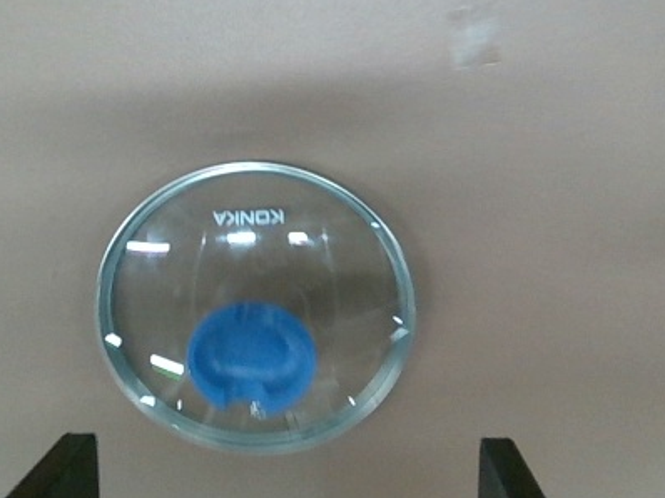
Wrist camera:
Input: Tell me the sideways offset of the lid located at column 254, row 288 relative to the end effector.
Output: 3.3 centimeters to the left
Input: For this image, determine the depth of the lid located at column 254, row 288.
Output: 35.8 centimeters
